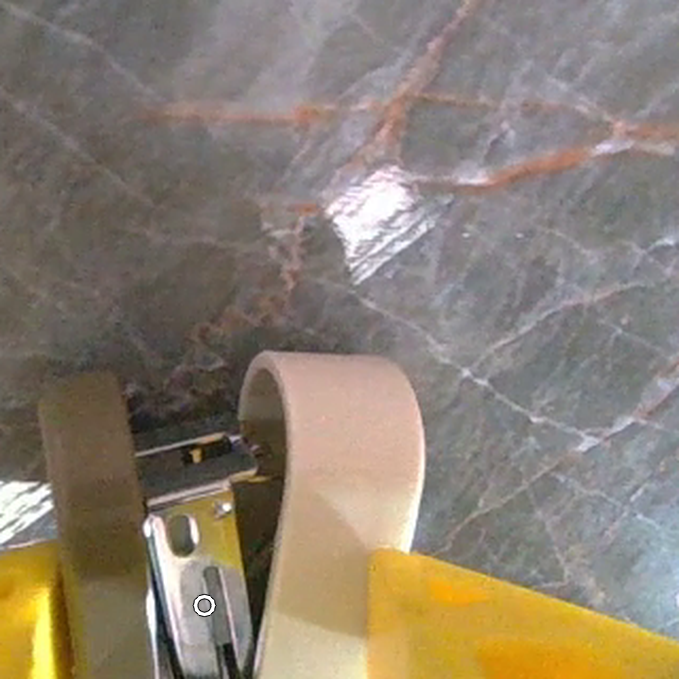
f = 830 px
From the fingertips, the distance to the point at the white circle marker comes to 0.004 metres.
